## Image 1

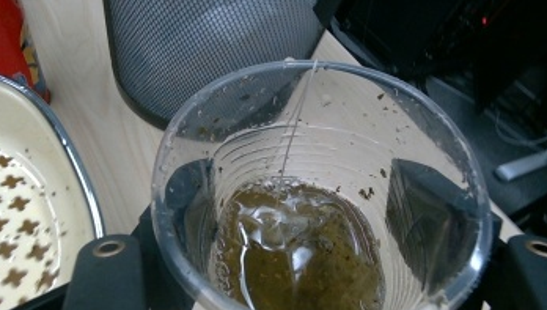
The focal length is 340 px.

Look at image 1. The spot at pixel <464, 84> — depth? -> The depth is 195.3 cm.
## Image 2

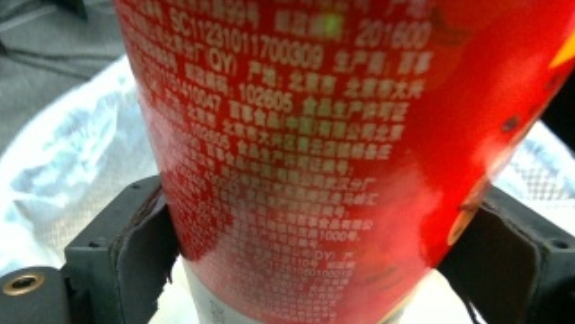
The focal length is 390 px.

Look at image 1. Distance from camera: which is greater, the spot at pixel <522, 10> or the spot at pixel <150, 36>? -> The more distant is the spot at pixel <522, 10>.
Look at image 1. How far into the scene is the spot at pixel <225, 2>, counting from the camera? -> Roughly 23.8 cm from the viewpoint.
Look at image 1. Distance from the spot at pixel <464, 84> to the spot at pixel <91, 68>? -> About 207.4 cm.
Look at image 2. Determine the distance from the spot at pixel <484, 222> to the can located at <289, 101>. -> I'd say 6.2 cm.
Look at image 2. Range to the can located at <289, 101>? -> I'd estimate 4.1 cm.
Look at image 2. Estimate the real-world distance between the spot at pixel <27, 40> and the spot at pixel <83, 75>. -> approx 32.4 cm
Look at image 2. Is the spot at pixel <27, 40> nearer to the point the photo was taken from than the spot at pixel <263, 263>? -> no
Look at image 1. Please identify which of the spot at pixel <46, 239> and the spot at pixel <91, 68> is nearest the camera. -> The spot at pixel <46, 239> is closest.
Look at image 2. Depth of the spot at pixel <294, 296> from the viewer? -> 6.7 cm, roughly.
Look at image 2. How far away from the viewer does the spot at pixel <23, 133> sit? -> The camera is 15.2 cm from the spot at pixel <23, 133>.
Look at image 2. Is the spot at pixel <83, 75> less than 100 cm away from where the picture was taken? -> no
